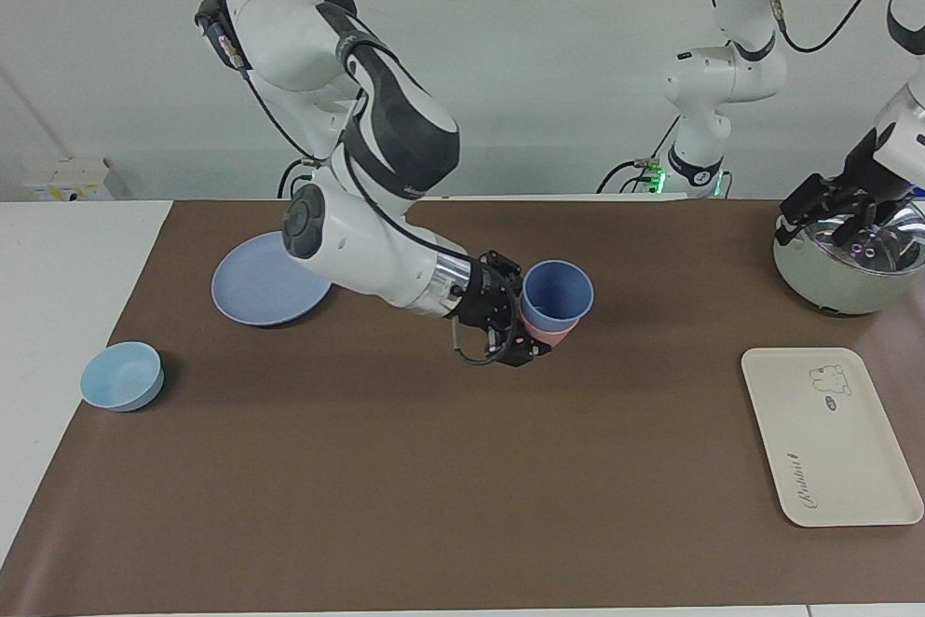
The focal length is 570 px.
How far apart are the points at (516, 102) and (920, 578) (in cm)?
152.0
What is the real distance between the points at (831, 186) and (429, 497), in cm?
68.2
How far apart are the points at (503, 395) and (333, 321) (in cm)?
34.9
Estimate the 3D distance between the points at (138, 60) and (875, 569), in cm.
206.0
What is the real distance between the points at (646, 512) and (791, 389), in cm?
34.3
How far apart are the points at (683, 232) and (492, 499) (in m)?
0.675
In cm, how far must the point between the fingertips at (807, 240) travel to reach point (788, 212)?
10.2
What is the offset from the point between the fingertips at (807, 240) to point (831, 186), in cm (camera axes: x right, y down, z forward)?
-2.2, -4.8, -9.8
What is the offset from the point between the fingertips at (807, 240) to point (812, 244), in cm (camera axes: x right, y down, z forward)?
15.2, -2.8, 28.6
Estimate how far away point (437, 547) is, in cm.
82.6
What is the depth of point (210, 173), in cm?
193.7
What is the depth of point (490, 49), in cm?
162.7
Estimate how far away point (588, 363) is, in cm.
101.2
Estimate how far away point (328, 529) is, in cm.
83.9
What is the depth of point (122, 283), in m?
1.093
